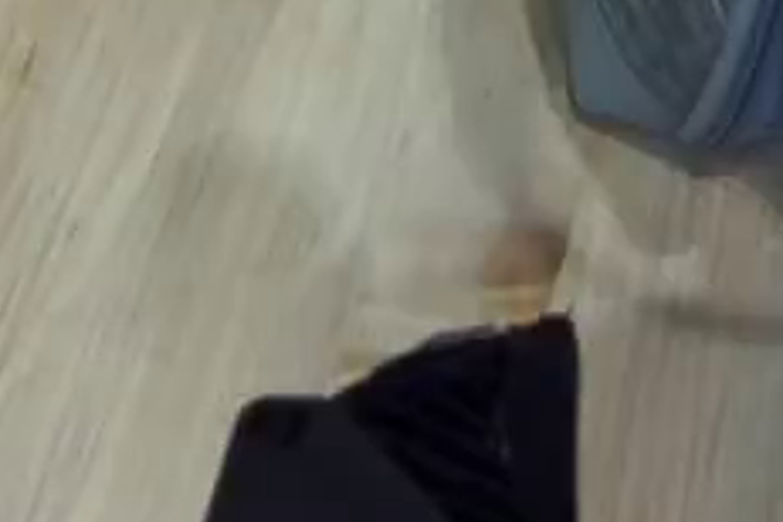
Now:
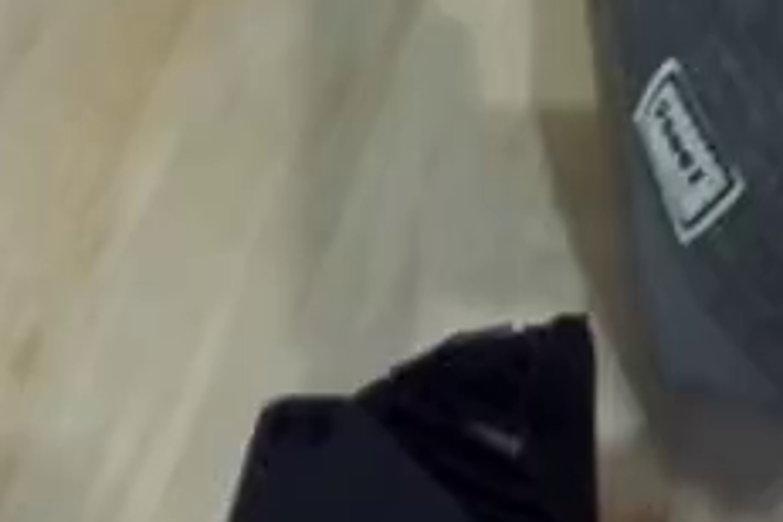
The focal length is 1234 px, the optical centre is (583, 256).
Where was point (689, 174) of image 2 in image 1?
out of view
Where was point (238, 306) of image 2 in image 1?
[210, 33]
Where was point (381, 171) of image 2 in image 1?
out of view
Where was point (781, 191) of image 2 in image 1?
out of view
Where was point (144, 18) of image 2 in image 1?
out of view
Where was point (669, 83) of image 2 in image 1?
out of view
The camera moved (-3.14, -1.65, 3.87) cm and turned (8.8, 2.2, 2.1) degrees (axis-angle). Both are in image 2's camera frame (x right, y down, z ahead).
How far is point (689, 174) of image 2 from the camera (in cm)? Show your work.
Same point in image 1: out of view, so can't triangulate
Estimated depth ≈ 26.8 cm
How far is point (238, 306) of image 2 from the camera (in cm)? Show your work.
Same point in image 1: (210, 33)
Lens distortion: small
Corrected for the turn = (210, 33) rotated by (-8.8, -2.2, -2.1) degrees = (159, 238)
Parallax in x = 159 − 238 = -79 px
Pixels from centre = 159 − 583 = -424 px
Depth = (focal length × move right − pixels from centre × move ahead) / parallax = (1234 × (-3.14) − (-424) × 3.87) / (-79) = (-3874.76 − (-1640.88)) / (-79) = -2233.88 / (-79) = 28.3 cm
